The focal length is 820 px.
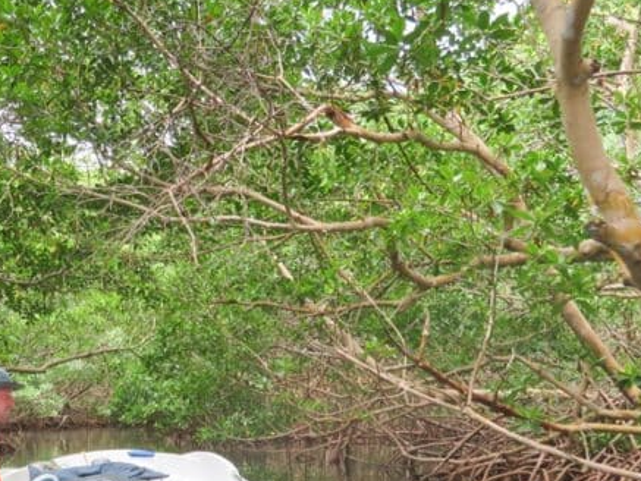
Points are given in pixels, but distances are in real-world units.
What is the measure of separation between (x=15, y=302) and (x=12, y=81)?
3167 millimetres

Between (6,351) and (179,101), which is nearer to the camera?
(179,101)

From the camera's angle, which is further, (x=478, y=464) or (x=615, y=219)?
(x=478, y=464)

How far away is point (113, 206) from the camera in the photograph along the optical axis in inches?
265

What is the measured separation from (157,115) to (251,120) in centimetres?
118

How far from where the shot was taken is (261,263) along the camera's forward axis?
769cm

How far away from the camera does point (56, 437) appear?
62.0 ft

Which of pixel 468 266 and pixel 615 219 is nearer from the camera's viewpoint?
pixel 615 219

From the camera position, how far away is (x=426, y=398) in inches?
170

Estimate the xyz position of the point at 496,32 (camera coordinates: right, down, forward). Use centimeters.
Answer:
(76, -92, 408)

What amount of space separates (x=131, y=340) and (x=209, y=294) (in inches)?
225

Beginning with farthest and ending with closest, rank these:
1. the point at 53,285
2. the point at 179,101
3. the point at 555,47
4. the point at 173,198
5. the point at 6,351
the point at 6,351 → the point at 53,285 → the point at 179,101 → the point at 173,198 → the point at 555,47

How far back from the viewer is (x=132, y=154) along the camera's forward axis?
241 inches

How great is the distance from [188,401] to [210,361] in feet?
9.48

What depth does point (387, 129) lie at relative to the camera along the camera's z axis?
5.35 meters

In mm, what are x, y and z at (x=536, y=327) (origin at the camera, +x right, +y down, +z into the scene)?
(1718, 741, 7135)

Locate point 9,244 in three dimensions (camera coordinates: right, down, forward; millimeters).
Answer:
(-3258, 9, 8226)

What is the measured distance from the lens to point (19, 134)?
23.9ft

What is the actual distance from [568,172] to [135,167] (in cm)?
295

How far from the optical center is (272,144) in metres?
5.43

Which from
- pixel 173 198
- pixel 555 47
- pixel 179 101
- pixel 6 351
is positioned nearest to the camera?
pixel 555 47

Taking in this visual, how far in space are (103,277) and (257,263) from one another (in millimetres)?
2188

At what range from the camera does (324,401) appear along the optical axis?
477 inches
